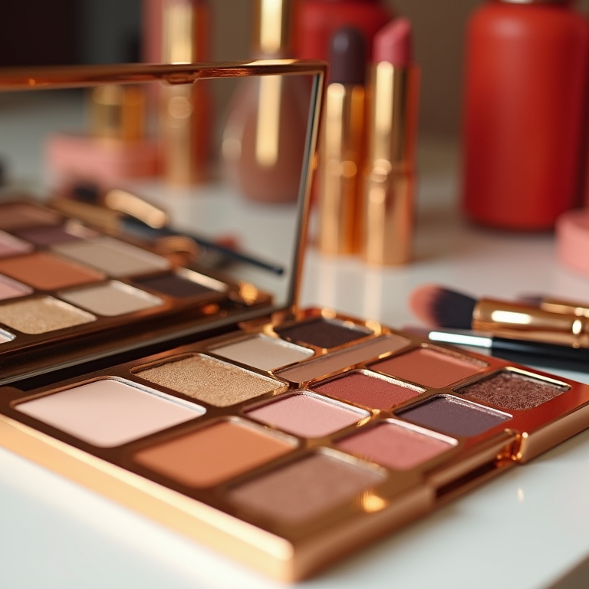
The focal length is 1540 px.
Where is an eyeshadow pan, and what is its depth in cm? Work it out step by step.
Position in the image: (109, 412)
Edge pixels: (14, 406), (205, 412)
Apparent size = sqrt((205 - 14)^2 + (412 - 406)^2) = 191 px
Physical size ≈ 4.1 cm
Distance = focal length * physical size / apparent size = 1540 * 4.1 / 191 = 33.1 cm
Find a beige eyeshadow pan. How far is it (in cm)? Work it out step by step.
Position in the image: (208, 380)
Edge pixels: (138, 370), (282, 386)
Apparent size = sqrt((282 - 138)^2 + (386 - 370)^2) = 145 px
Physical size ≈ 3.3 cm
Distance = focal length * physical size / apparent size = 1540 * 3.3 / 145 = 35.0 cm
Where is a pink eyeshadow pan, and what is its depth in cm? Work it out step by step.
Position in the image: (307, 415)
Edge pixels: (247, 413), (366, 416)
Apparent size = sqrt((366 - 247)^2 + (416 - 413)^2) = 119 px
Physical size ≈ 2.6 cm
Distance = focal length * physical size / apparent size = 1540 * 2.6 / 119 = 33.6 cm
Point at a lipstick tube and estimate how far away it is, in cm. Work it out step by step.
Position in the image: (390, 148)
Edge pixels: (386, 263), (395, 21)
Apparent size = sqrt((395 - 386)^2 + (263 - 21)^2) = 242 px
Physical size ≈ 7.4 cm
Distance = focal length * physical size / apparent size = 1540 * 7.4 / 242 = 47.1 cm
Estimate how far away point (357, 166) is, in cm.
48.6
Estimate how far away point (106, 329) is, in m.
0.373
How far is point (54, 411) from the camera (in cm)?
32.6
